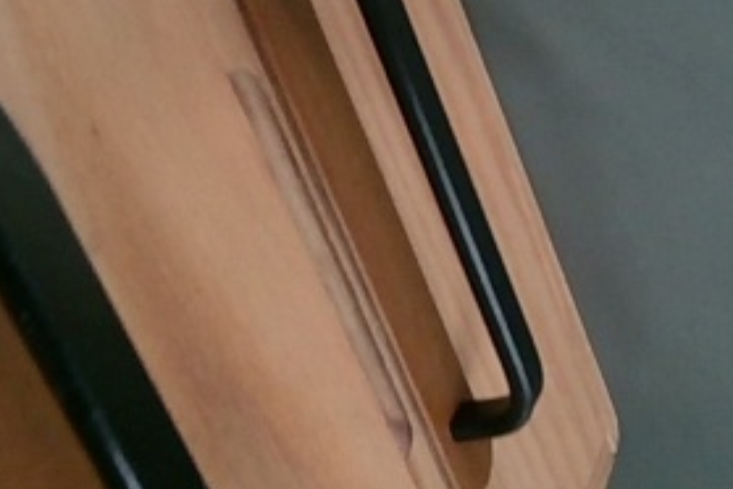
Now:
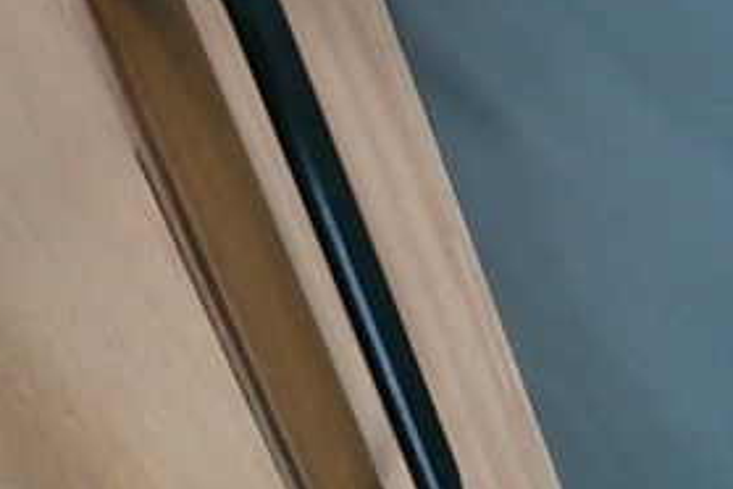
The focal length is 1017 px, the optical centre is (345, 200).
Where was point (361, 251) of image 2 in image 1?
[452, 162]
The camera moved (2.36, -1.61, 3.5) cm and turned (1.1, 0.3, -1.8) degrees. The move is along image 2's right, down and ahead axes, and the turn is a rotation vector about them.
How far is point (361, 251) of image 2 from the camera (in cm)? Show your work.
In image 1: (452, 162)
Lens distortion: small
With the camera's turn undone = (452, 162) rotated by (-1.1, -0.3, 1.8) degrees = (447, 185)
Shift in x = 447 − 361 = 86 px
Pixels from centre = 447 − 345 = 102 px
Depth = (focal length × move right − pixels from centre × move ahead) / shift = (1017 × 2.36 − 102 × 3.5) / 86 = (2400.12 − 357) / 86 = 2043.12 / 86 = 23.8 cm
